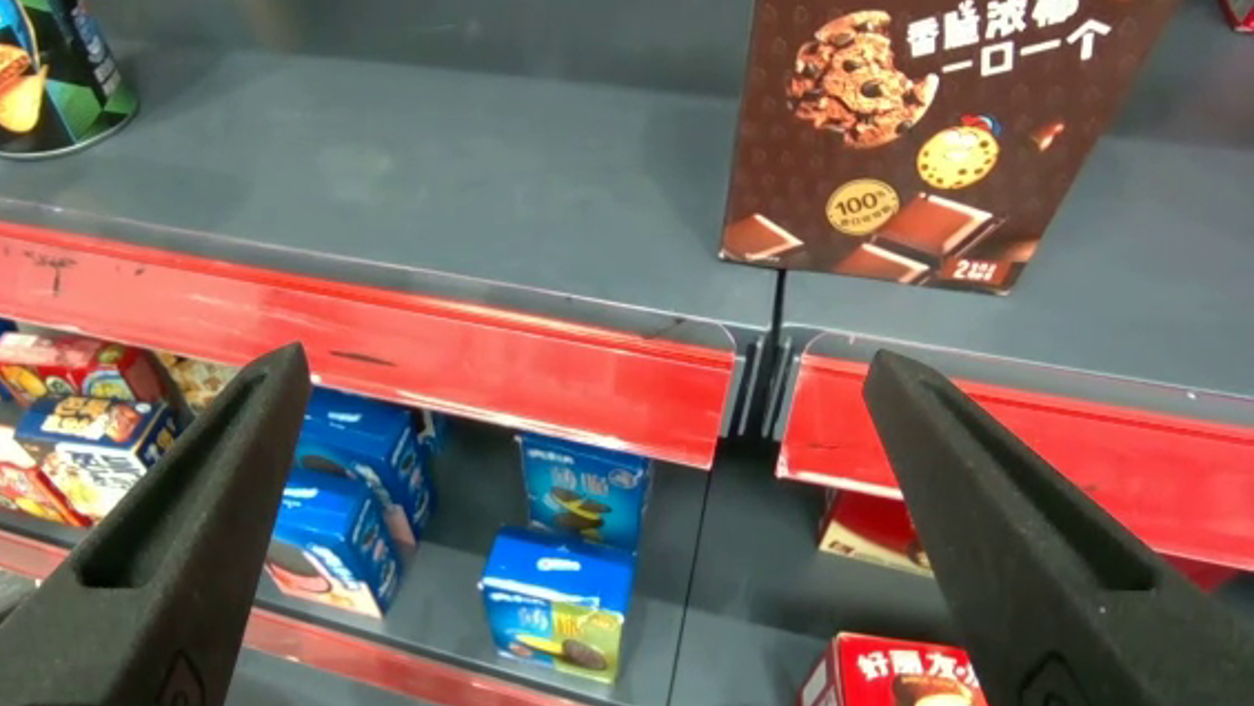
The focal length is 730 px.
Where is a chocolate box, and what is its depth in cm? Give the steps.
Location: (931, 103)
Edge pixels: (743, 107), (1094, 144)
Size in pixels = √((1094 - 743)² + (144 - 107)²) = 353 px
Physical size ≈ 9.0 cm
Depth = focal length · physical size / size in pixels = 730 · 9.0 / 353 = 18.6 cm
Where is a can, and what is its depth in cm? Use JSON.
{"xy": [14, 45], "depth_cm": 28.2}
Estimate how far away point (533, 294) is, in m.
0.244
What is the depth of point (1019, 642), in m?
0.083
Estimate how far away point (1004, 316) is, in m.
0.223
